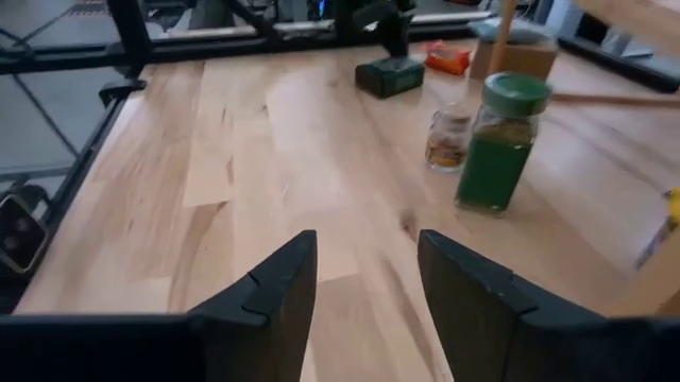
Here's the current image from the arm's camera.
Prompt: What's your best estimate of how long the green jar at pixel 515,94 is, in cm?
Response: Estimated 10.9cm.

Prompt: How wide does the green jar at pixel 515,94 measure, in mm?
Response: I'd put it at 40mm.

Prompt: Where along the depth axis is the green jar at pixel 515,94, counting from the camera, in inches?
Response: Close to 9.1in.

